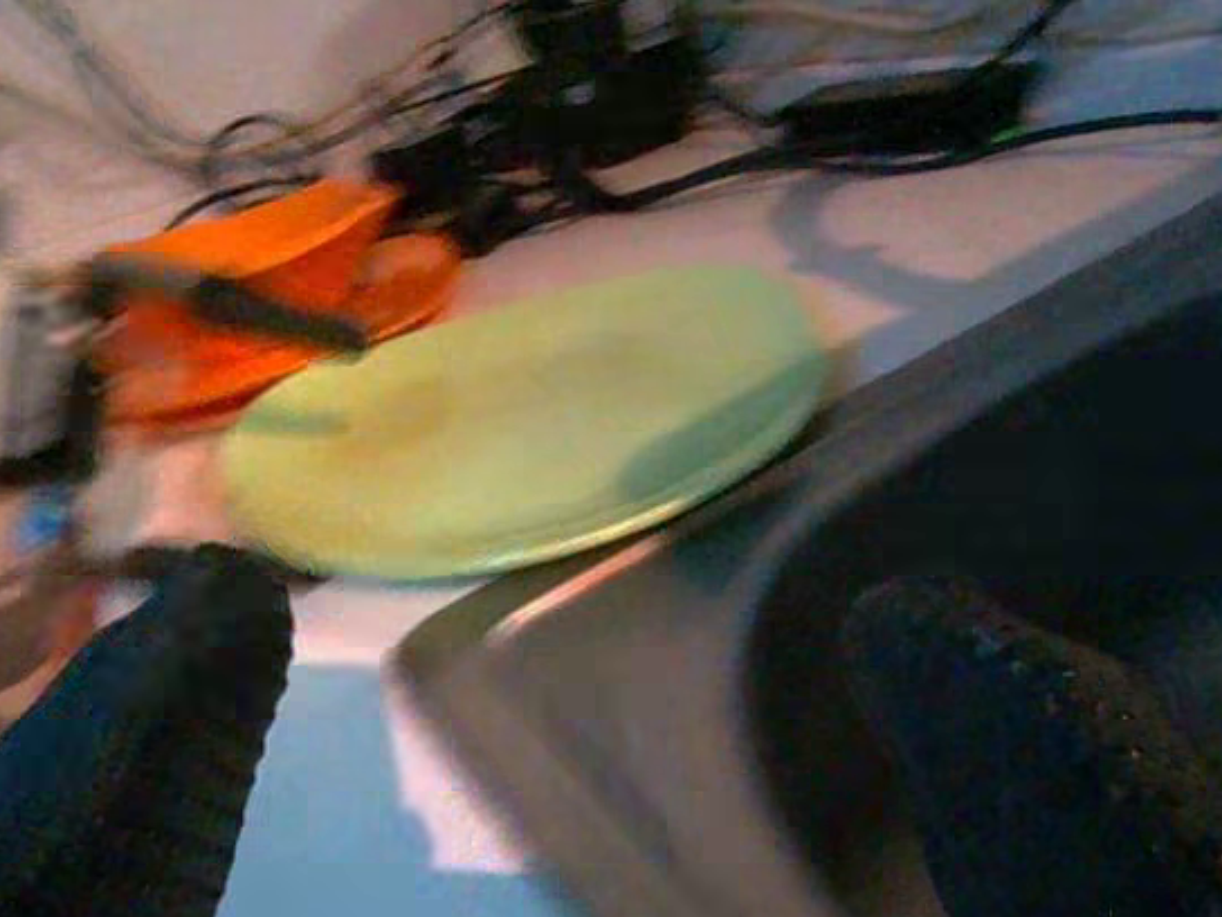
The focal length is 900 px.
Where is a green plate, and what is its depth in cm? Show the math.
Pixel: (540, 428)
Edge pixels: (237, 513), (821, 351)
Span in pixels = sqrt((821 - 237)^2 + (513 - 351)^2) = 606 px
Physical span ≈ 21.2 cm
Distance = focal length * physical span / span in pixels = 900 * 21.2 / 606 = 31.5 cm
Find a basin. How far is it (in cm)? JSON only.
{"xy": [645, 697], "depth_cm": 21.1}
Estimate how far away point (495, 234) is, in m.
0.580
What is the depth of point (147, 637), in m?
0.078
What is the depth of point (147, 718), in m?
0.069
